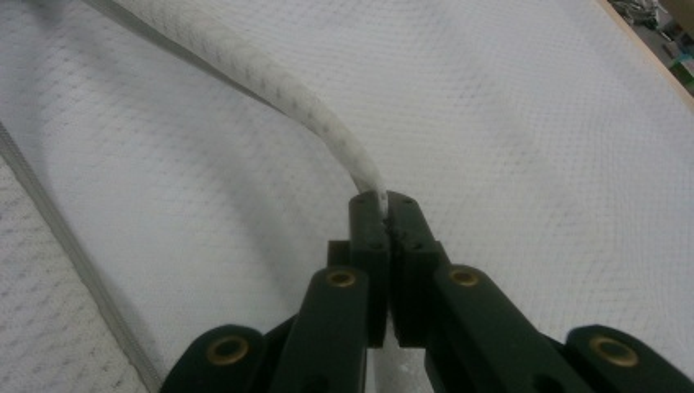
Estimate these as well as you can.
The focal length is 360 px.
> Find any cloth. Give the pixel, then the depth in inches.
x=270, y=84, 4.9 in
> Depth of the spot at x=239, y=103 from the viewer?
approximately 6.9 in
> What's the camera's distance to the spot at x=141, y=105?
approximately 6.4 in
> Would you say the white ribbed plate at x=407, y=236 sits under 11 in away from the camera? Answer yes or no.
This photo doesn't show any white ribbed plate.
